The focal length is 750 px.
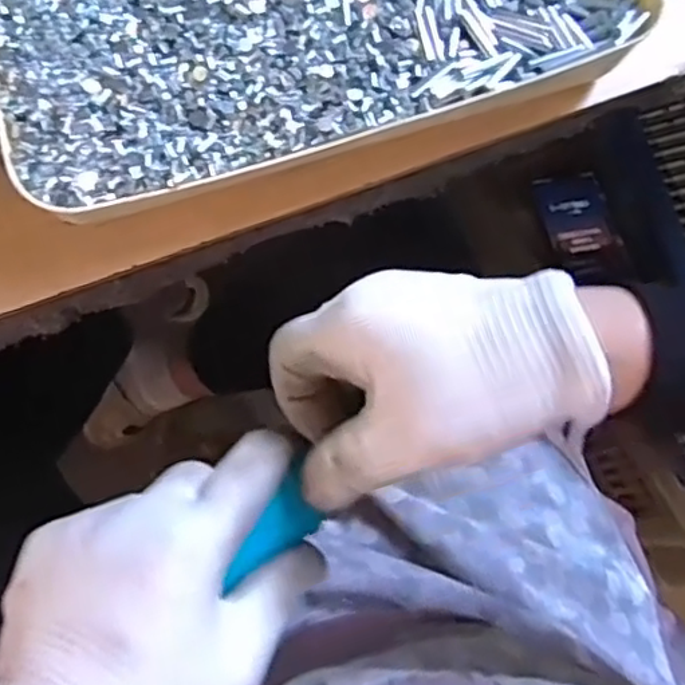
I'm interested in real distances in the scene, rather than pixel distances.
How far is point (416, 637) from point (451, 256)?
40.6 cm

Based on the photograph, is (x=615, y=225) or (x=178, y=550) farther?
(x=615, y=225)

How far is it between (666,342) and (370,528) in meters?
0.301

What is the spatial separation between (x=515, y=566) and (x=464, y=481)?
62 millimetres

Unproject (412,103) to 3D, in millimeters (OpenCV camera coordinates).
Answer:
(32, -111, 339)

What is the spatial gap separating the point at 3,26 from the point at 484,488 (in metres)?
0.391

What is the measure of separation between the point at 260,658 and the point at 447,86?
247mm

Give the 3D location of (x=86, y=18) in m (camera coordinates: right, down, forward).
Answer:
(-0.120, -0.152, 0.321)

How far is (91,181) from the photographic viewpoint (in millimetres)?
312

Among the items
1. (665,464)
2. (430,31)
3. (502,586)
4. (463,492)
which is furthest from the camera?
(665,464)

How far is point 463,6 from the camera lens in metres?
0.346

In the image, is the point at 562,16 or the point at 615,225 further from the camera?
the point at 615,225

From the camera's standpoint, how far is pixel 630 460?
0.700m

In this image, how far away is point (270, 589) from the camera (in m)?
0.299

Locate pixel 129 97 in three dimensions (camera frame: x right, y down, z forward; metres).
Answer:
(-0.097, -0.111, 0.318)

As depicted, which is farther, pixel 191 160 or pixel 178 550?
pixel 191 160

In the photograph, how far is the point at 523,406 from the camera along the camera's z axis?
0.270 m

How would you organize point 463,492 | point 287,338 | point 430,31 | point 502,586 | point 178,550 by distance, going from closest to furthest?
point 178,550, point 287,338, point 430,31, point 502,586, point 463,492

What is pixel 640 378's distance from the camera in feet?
0.896

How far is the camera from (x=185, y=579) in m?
0.266

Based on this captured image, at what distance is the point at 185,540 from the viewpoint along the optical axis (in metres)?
0.271

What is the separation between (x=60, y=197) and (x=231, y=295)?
46.8 cm

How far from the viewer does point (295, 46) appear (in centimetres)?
33.4
